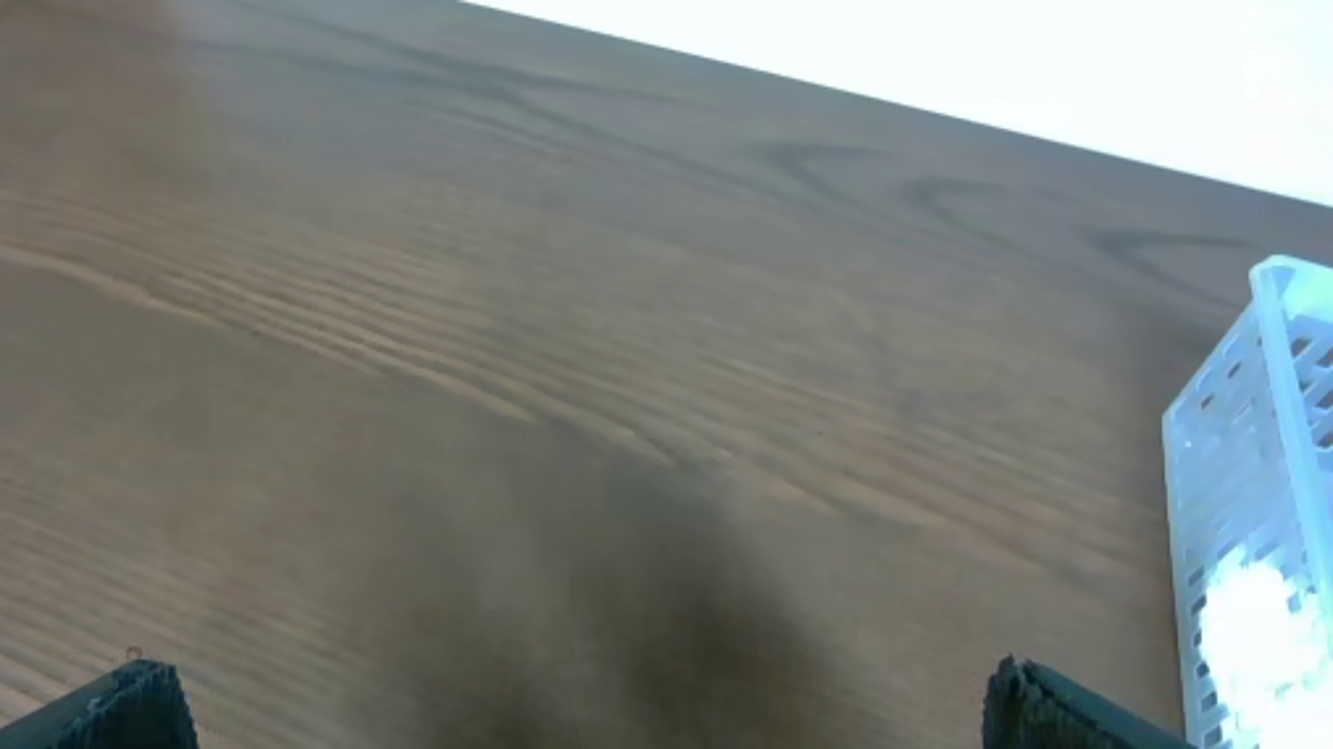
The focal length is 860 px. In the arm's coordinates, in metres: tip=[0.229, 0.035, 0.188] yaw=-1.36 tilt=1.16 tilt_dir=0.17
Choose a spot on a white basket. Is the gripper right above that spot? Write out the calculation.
White basket: pixel (1286, 424)
Where the gripper would land: below the image
Offset right in the image ≈ 0.256 m
Offset up in the image ≈ 0.152 m
Image right, in the arm's axes = (cos(yaw), sin(yaw)) = (cos(-1.36), sin(-1.36)) = (0.209, -0.978)
Image up, in the arm's axes = (-sin(yaw), cos(yaw)) = (0.978, 0.209)
Move = offset right × image right + offset up × image up = 0.256 × (0.209, -0.978) + 0.152 × (0.978, 0.209) = (0.202, -0.219) m
Target = tip + move = (0.229, 0.035) + (0.202, -0.219) = (0.431, -0.184) m
Length of the move = √(0.202² + (-0.219)²) = 0.298 m
Lined up (within 0.02 m)? 0.298 ≥ 0.02, so no
